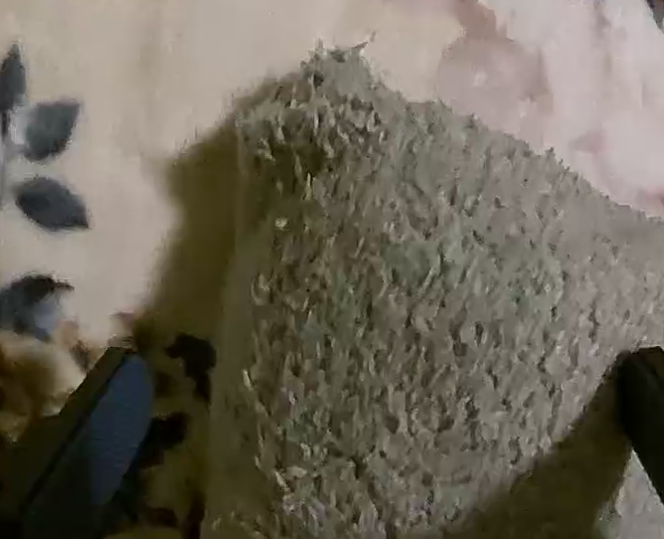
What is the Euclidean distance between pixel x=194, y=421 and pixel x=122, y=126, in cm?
roughly 9.8 cm

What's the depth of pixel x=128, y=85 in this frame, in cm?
Depth: 16.2 cm.

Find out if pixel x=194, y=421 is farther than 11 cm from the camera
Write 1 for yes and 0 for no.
1

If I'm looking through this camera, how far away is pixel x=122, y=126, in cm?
I'd say 16.5 cm.

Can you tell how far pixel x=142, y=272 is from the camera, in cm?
I'd say 18.0 cm.

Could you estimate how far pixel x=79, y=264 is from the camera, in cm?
Around 17.2 cm.

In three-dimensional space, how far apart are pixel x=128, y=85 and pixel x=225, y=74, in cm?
Roughly 2.9 cm in a straight line.

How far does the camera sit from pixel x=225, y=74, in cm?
Roughly 17.0 cm.

